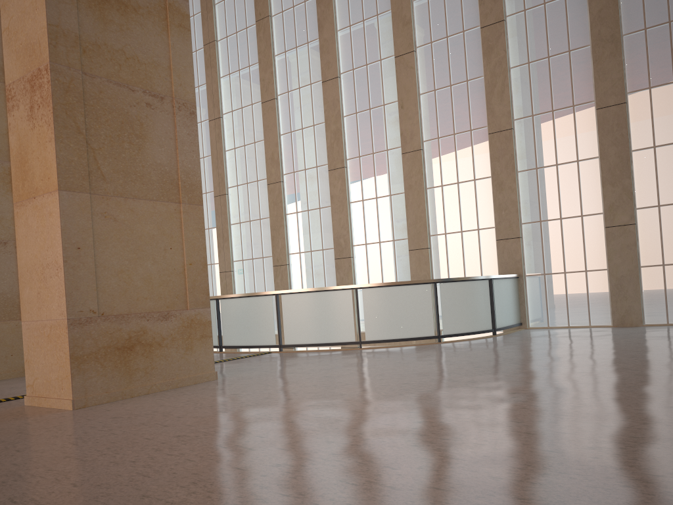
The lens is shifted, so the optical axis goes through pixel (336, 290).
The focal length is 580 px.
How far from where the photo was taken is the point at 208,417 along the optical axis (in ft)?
25.9

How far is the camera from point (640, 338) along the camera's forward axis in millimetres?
13520

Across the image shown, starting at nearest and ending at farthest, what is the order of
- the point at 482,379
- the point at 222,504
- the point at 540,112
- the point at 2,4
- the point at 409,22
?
the point at 222,504
the point at 482,379
the point at 2,4
the point at 540,112
the point at 409,22

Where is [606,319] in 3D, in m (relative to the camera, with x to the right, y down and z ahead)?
(8.07, 0.85, 17.35)

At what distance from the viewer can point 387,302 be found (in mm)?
15920

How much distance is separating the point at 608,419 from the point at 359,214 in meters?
16.8

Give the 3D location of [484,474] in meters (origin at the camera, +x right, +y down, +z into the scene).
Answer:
(1.19, 1.48, 4.69)

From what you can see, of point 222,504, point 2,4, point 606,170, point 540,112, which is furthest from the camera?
point 540,112

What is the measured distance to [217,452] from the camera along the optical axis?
600cm

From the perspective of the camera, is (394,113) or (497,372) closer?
(497,372)

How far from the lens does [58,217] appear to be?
9.32 m

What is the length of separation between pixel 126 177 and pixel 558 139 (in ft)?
43.7

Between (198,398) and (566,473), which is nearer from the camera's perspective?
(566,473)

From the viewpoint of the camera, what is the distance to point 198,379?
1133cm

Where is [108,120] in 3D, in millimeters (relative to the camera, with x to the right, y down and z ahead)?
(-3980, -2969, 10164)

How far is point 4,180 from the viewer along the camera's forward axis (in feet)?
49.4

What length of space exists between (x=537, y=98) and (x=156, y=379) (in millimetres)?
14486

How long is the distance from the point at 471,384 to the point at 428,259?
11.9m

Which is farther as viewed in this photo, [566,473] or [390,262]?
[390,262]

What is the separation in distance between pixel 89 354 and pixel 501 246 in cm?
1359

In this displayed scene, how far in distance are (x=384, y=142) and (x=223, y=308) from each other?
8.82 meters

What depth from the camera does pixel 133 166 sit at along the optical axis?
10.5m

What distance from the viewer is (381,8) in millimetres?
21464
